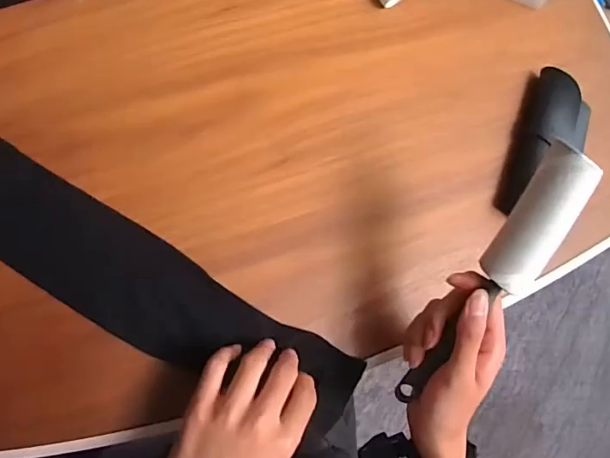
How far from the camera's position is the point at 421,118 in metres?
0.48

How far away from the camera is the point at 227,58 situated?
1.437 feet

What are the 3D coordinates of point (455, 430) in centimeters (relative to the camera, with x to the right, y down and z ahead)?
(12.1, 15.0, 36.7)

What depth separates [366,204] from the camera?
456 mm

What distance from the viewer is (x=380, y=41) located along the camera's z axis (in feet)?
1.60

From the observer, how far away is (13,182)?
37.9 cm

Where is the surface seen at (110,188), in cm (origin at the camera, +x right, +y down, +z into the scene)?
(-15.4, -3.1, 39.8)

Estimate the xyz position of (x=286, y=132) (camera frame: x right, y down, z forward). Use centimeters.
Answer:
(-1.5, -8.1, 44.7)

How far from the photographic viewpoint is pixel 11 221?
0.37 m

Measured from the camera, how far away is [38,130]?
389 mm

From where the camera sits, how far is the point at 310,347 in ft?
1.38

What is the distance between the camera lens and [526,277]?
334 mm
